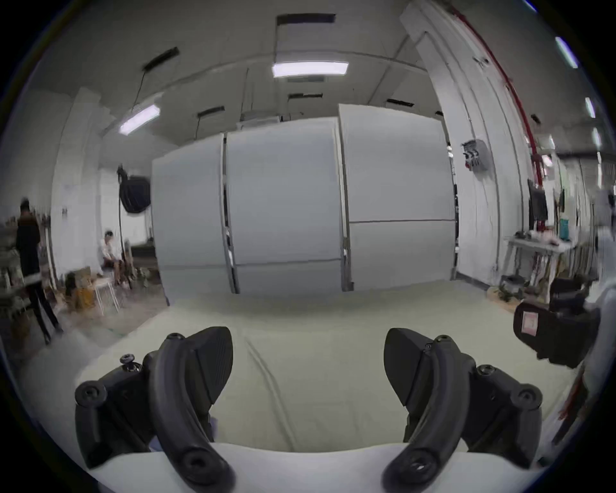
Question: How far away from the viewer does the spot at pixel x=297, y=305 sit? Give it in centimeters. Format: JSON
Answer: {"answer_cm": 101.2}

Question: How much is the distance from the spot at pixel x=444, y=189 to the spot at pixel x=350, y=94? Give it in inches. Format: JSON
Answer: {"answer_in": 226.7}

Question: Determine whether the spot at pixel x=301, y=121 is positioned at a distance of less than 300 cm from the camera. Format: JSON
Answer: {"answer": true}

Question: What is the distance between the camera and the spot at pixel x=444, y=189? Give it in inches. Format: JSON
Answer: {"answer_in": 55.6}

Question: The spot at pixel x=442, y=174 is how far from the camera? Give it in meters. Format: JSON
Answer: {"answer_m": 1.390}

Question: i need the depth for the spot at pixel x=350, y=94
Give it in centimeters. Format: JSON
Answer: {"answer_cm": 473.0}

